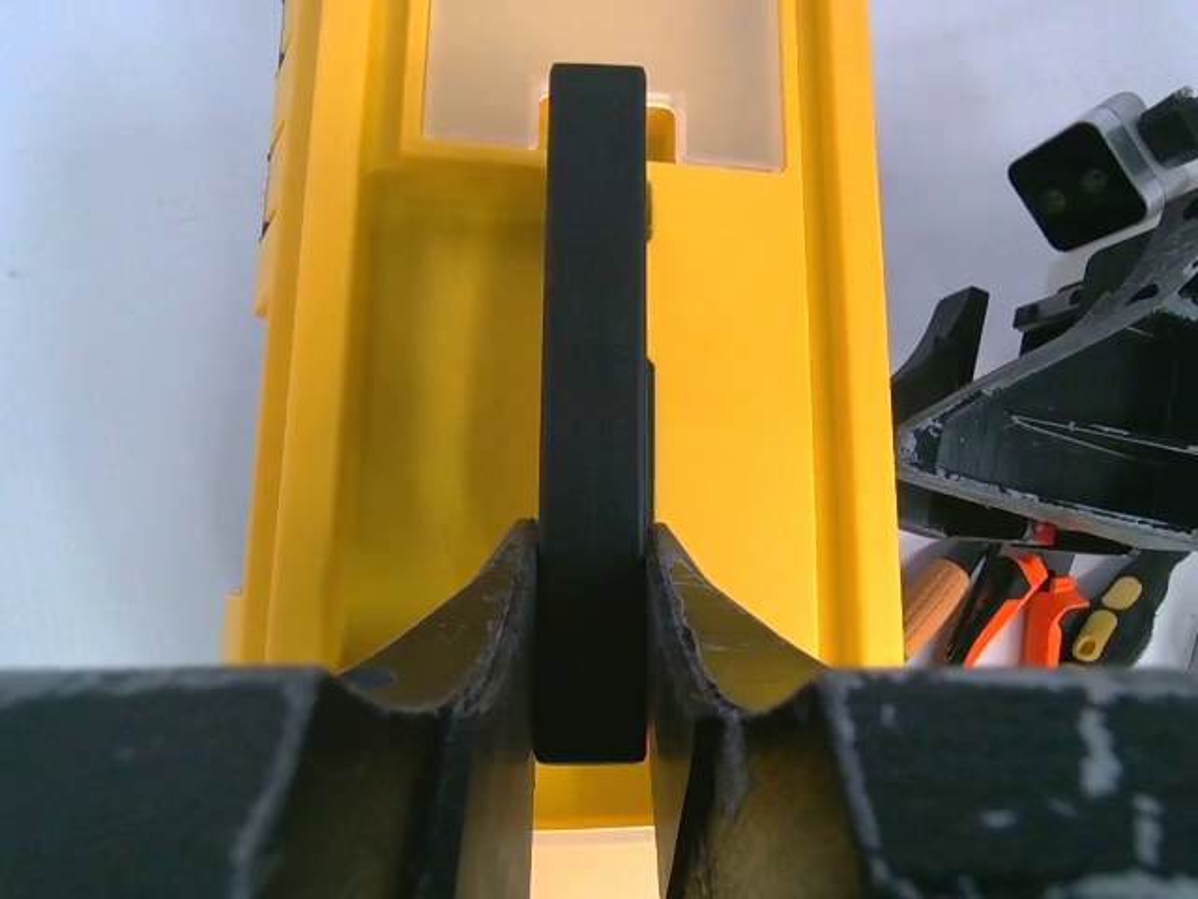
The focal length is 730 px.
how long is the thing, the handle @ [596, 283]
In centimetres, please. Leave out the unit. 12.5
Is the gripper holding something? Yes, it is holding a long black rectangular object.
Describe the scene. A gripper with dark, worn fingers holds a long black bar-shaped object over a yellow plastic case or tray on a pale surface. Another scuffed black gripper with a small camera-like device is at the right. Below it lie several hand tools with orange, tan, and black and yellow handles.
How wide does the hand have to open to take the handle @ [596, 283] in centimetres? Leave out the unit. 1.9
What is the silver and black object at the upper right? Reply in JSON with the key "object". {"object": "small camera-like device"}
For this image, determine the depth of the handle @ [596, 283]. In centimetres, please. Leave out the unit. 13.1
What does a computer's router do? A router passes data between networks, such as a home network and the internet.
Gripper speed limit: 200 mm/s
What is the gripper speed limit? 200 mm/s
